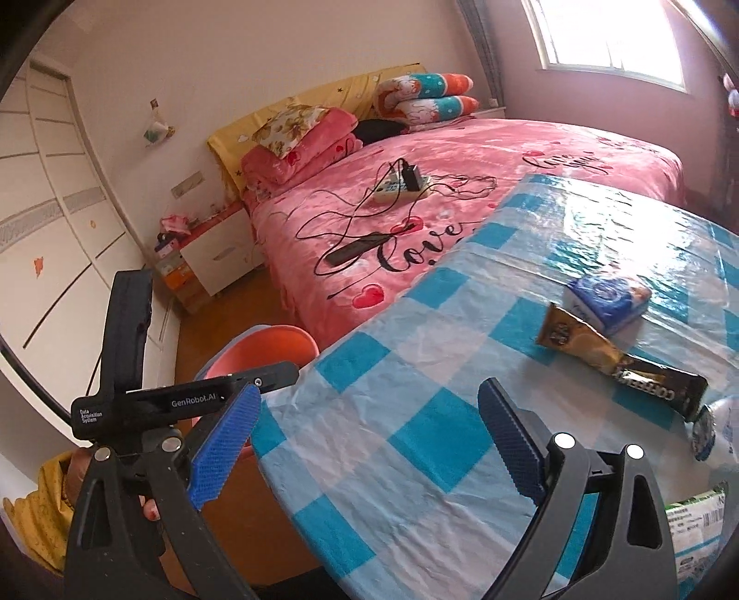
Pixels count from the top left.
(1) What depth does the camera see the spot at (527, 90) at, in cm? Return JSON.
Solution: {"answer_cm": 182.7}
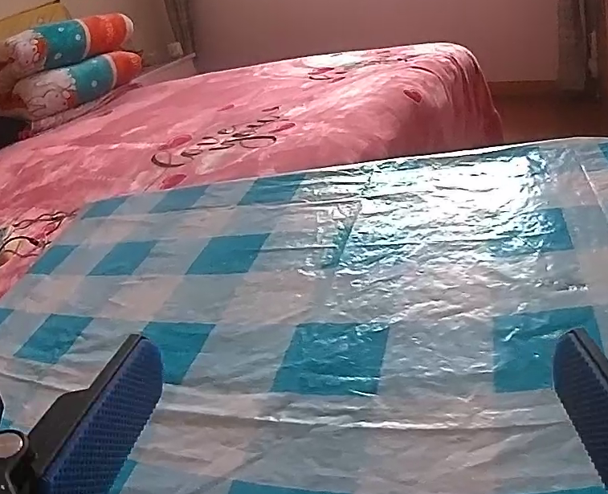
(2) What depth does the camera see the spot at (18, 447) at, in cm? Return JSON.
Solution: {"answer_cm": 7.2}
